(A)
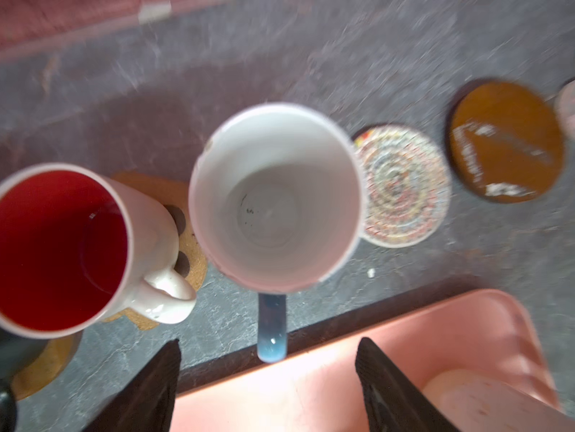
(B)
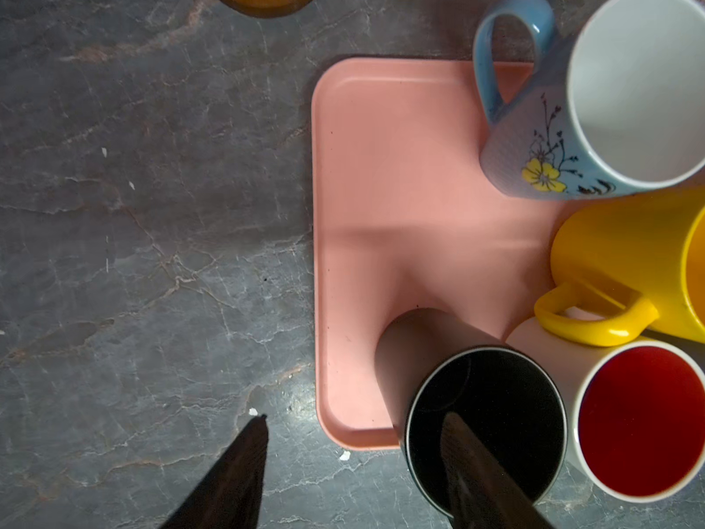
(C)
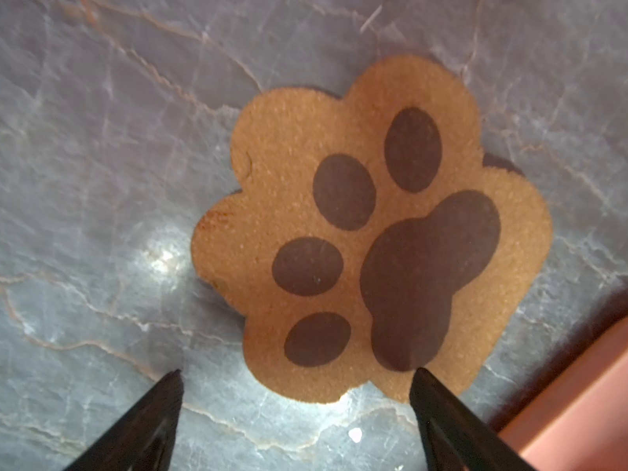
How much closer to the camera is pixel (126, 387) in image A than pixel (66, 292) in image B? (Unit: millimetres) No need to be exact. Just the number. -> 154
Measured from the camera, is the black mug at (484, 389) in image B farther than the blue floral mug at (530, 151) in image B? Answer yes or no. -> yes
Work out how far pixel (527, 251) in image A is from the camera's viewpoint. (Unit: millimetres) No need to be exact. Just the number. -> 246
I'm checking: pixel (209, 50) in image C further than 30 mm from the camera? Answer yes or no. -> yes
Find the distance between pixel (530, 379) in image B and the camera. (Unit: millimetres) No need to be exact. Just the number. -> 156
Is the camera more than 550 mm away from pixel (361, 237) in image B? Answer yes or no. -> no
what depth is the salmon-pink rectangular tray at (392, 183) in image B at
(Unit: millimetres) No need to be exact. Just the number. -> 230
